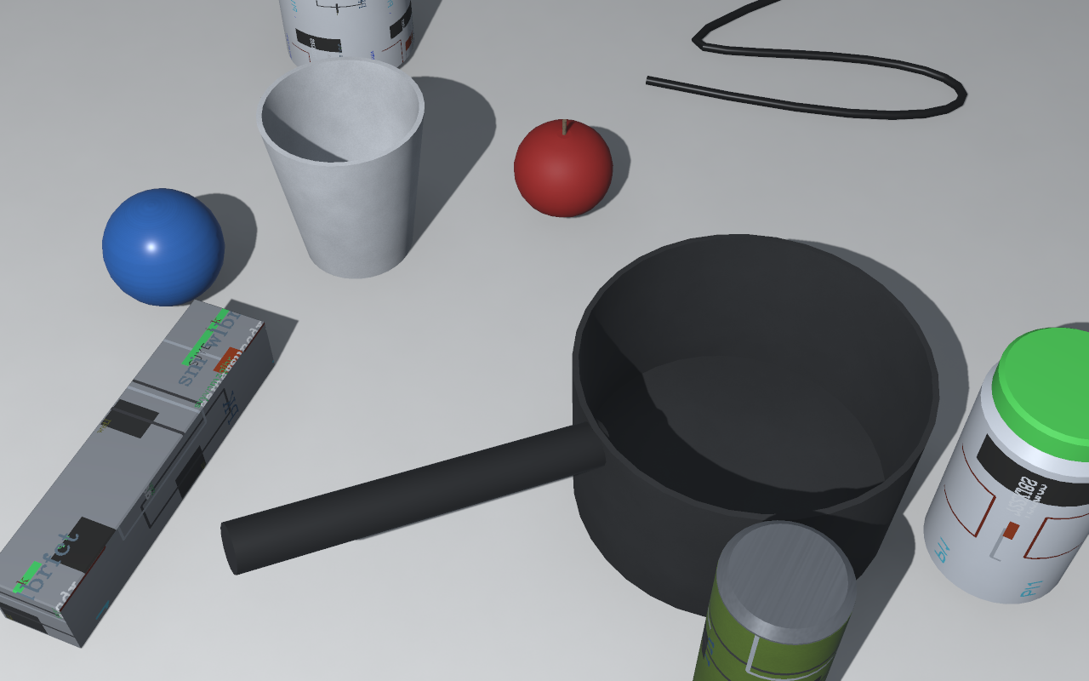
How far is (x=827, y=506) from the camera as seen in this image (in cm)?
66.5

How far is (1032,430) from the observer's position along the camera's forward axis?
540 mm

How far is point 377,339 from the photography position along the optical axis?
74.0 cm

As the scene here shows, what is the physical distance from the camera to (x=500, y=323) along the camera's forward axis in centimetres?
74.8

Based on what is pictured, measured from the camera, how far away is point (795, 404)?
707 mm

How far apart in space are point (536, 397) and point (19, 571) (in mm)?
274

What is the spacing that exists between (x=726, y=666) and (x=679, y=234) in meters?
0.341

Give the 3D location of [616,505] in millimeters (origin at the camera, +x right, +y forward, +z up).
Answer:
(33, 602, -76)

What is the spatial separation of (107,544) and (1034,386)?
0.422 m

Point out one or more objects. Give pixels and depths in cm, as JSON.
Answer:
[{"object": "pot", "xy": [696, 409], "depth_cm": 70.4}]

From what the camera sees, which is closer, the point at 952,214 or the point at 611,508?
the point at 611,508

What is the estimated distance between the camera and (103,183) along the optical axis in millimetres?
820

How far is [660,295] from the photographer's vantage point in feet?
2.228

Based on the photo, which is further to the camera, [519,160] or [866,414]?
[519,160]

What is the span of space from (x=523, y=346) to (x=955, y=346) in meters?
0.245

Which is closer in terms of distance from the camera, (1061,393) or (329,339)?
(1061,393)

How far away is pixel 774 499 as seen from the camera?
2.191ft

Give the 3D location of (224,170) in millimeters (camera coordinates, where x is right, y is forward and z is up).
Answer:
(-203, 828, 108)
